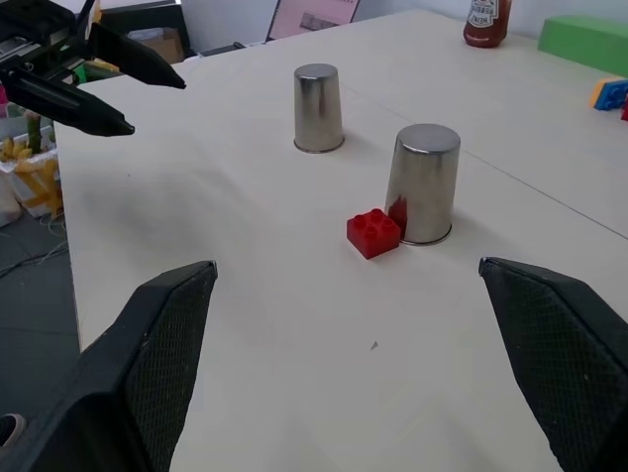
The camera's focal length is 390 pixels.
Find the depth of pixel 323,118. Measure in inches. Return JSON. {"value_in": 16.0}
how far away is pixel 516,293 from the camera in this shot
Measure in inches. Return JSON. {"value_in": 3.4}
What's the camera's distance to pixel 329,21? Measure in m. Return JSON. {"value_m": 1.109}
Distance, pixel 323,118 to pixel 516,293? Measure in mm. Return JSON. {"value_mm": 349}
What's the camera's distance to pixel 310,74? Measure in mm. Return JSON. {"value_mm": 386}
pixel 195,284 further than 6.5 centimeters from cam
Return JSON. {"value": true}
